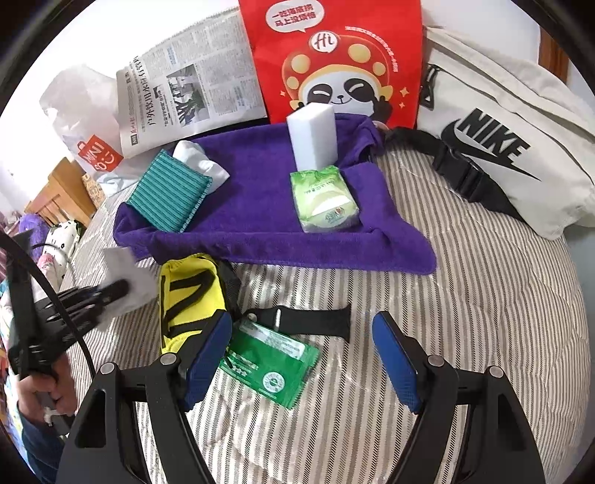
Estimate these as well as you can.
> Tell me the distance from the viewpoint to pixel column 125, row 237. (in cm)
23.3 centimetres
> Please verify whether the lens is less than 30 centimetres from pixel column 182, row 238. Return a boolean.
true
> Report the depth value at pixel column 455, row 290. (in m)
0.172 metres
